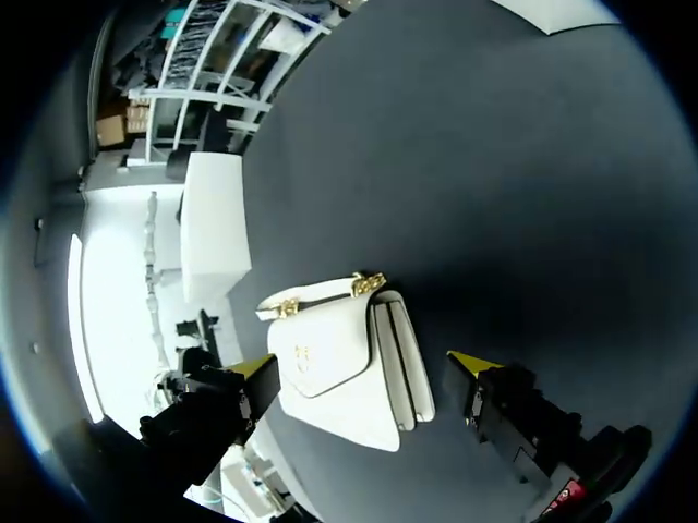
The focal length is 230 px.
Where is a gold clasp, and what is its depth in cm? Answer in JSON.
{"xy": [364, 283], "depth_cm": 21.1}
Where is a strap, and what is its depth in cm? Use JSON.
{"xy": [281, 304], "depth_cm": 30.2}
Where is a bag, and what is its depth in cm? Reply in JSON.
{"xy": [354, 381], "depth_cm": 16.8}
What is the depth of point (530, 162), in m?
0.12
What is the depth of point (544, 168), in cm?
10.8
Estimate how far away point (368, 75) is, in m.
0.20
